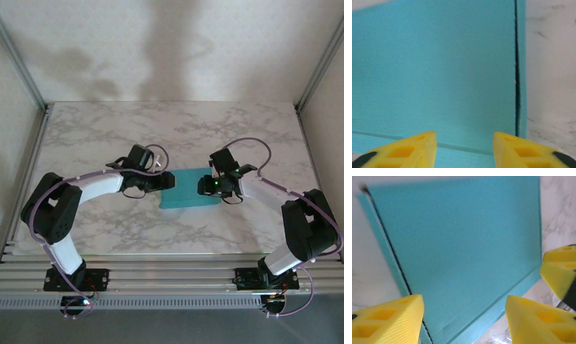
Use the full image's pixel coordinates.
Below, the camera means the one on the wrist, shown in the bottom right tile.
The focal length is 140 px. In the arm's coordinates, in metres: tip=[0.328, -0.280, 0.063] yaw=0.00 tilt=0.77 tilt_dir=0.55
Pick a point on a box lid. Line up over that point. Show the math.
Box lid: pixel (456, 252)
Spot straight below the gripper: (435, 285)
Gap right in the picture ≈ 0.024 m
Gap up in the picture ≈ 0.029 m
Picture right, in the arm's axes = (cos(yaw), sin(yaw)) = (cos(0.00), sin(0.00)) = (1.000, 0.000)
Picture up, in the arm's axes = (-sin(yaw), cos(yaw)) = (0.000, 1.000)
Move = gap right × picture right + gap up × picture up = 0.024 × (1.000, 0.000) + 0.029 × (0.000, 1.000) = (0.024, 0.029) m
Target = tip + move = (0.328, -0.280) + (0.024, 0.029) = (0.352, -0.251) m
Length of the move = √(0.024² + 0.029²) = 0.038 m
Lined up before the move (within 0.02 m)? 0.038 ≥ 0.02, so no
